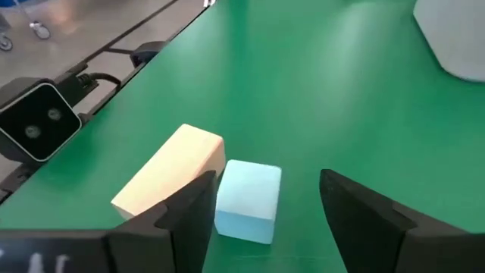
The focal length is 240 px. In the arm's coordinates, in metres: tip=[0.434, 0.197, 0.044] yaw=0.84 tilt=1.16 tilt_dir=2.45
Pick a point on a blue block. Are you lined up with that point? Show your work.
Blue block: pixel (248, 192)
Spot straight below the gripper: (267, 194)
Error right in the image ≈ -0.009 m
Error up in the image ≈ 0.000 m
Image right, in the arm's axes = (cos(yaw), sin(yaw)) = (cos(0.84), sin(0.84)) = (0.667, 0.745)
Image up, in the arm's axes = (-sin(yaw), cos(yaw)) = (-0.745, 0.667)
Move = error right × image right + error up × image up = -0.009 × (0.667, 0.745) + 0.000 × (-0.745, 0.667) = (-0.006, -0.007) m
New position = tip + move = (0.434, 0.197) + (-0.006, -0.007) = (0.428, 0.190) m
Length of the move = √((-0.006)² + (-0.007)²) = 0.009 m
Lined up (within 0.02 m)? 0.009 < 0.02, so yes
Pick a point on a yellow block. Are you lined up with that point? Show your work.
Yellow block: pixel (191, 155)
Spot straight below the gripper: (267, 194)
Error right in the image ≈ -0.040 m
Error up in the image ≈ 0.024 m
Image right, in the arm's axes = (cos(yaw), sin(yaw)) = (cos(0.84), sin(0.84)) = (0.667, 0.745)
Image up, in the arm's axes = (-sin(yaw), cos(yaw)) = (-0.745, 0.667)
Move = error right × image right + error up × image up = -0.040 × (0.667, 0.745) + 0.024 × (-0.745, 0.667) = (-0.045, -0.014) m
New position = tip + move = (0.434, 0.197) + (-0.045, -0.014) = (0.389, 0.183) m
Length of the move = √((-0.045)² + (-0.014)²) = 0.047 m
Lined up (within 0.02 m)? 0.047 ≥ 0.02, so no
